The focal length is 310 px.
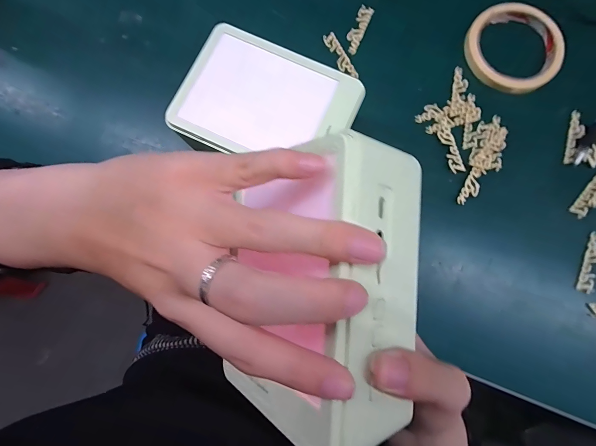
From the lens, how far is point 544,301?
276 mm

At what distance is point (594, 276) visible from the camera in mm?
276

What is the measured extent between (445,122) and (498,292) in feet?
0.551

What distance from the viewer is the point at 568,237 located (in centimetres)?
28.2

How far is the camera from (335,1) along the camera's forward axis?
0.317m

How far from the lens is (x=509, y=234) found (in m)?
0.284

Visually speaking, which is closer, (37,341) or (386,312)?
(386,312)

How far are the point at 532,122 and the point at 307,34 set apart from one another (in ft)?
0.804

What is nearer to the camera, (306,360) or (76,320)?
(306,360)

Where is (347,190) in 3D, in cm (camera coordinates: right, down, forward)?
(2.0, -1.3, 12.4)

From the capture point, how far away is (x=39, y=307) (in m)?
1.170

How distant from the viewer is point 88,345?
1297 mm

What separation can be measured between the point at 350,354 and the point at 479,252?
21.6 centimetres

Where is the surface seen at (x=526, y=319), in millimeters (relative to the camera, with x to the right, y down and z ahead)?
(208, 88, 279)

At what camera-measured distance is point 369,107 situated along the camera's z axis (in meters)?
0.303

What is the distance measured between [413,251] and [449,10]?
38.0 centimetres

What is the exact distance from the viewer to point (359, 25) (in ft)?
1.023

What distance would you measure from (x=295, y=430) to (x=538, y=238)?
278mm

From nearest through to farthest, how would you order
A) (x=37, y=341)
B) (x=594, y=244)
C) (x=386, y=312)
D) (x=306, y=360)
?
(x=306, y=360)
(x=386, y=312)
(x=594, y=244)
(x=37, y=341)

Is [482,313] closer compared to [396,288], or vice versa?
[396,288]

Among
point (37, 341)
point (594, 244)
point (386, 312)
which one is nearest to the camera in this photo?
point (386, 312)

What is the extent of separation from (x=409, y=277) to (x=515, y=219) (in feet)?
0.672

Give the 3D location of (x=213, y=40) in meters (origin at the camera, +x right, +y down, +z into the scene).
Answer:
(-0.071, -0.155, 0.255)
